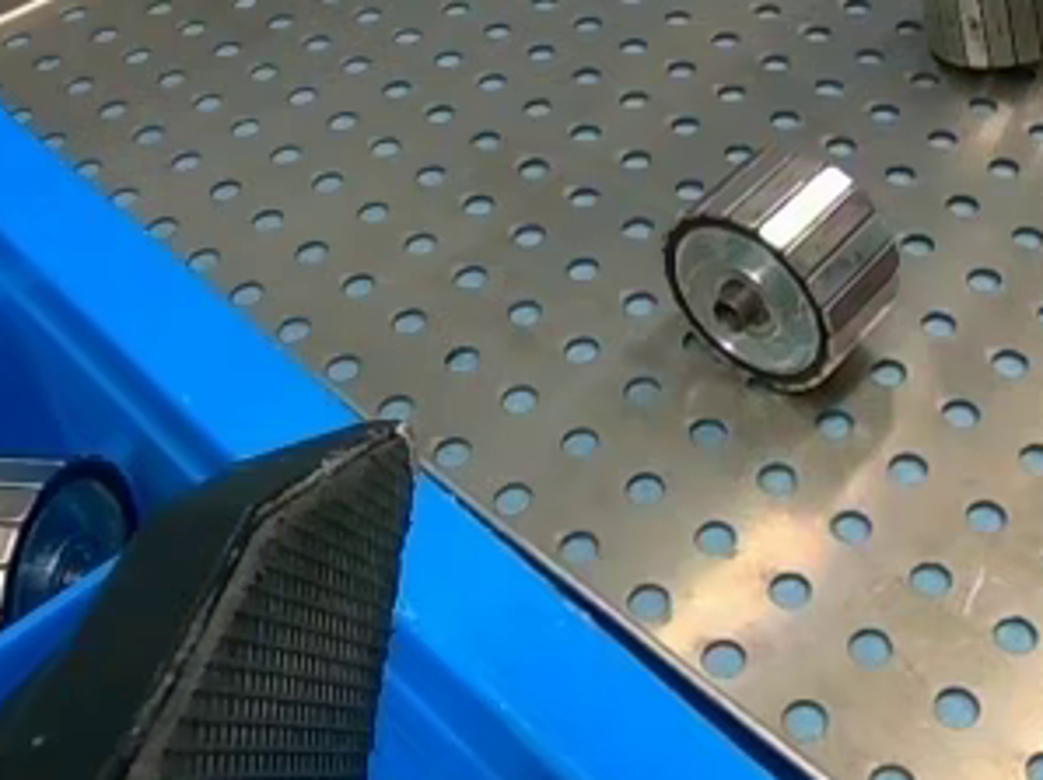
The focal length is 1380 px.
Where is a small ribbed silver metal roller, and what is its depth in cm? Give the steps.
Pixel: (782, 253)
Endpoints: (711, 193), (859, 341)
Size in pixels = sqrt((859 - 711)^2 + (341 - 193)^2) = 209 px
Real size: about 3.5 cm
Depth = focal length * real size / size in pixels = 1380 * 3.5 / 209 = 23.1 cm
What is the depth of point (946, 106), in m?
0.30
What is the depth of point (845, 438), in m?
0.23
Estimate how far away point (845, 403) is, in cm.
24.1
